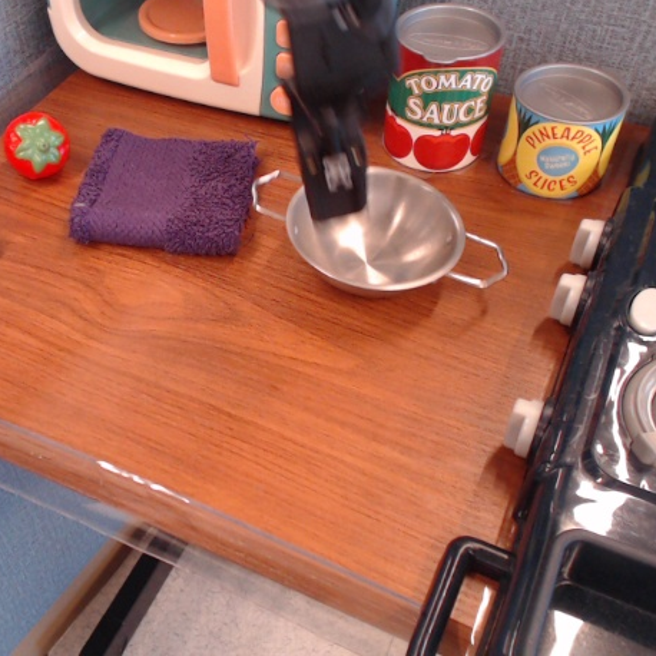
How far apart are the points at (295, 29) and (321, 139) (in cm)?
4.8
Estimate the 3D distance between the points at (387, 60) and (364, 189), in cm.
5.7
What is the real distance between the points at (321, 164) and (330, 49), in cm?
4.9
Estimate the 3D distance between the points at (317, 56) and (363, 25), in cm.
2.3
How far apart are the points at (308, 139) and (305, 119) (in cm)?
6.4
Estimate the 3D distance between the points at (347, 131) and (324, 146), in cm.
1.3
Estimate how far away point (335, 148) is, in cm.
37.0
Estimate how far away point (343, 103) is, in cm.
37.0
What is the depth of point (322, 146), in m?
0.377
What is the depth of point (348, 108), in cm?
36.7
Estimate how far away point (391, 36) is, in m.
0.376
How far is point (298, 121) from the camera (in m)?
0.443
